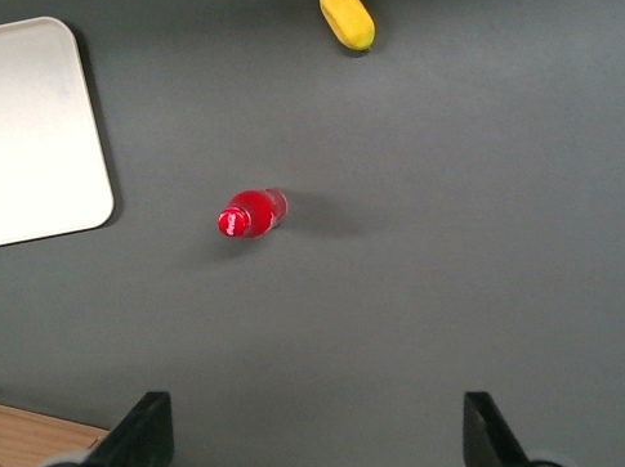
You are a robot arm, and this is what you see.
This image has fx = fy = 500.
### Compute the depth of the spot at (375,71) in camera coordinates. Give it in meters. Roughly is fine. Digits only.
0.63

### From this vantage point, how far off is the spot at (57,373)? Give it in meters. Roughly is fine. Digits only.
0.70

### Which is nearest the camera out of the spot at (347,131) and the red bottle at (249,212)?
red bottle at (249,212)

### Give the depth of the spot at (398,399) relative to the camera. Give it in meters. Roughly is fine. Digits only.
0.68

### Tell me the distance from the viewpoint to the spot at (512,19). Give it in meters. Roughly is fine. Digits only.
0.61

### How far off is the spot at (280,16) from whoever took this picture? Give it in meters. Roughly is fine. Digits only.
0.63

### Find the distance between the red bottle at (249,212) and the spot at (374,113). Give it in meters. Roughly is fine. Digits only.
0.24

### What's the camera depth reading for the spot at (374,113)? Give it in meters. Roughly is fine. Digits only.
0.63

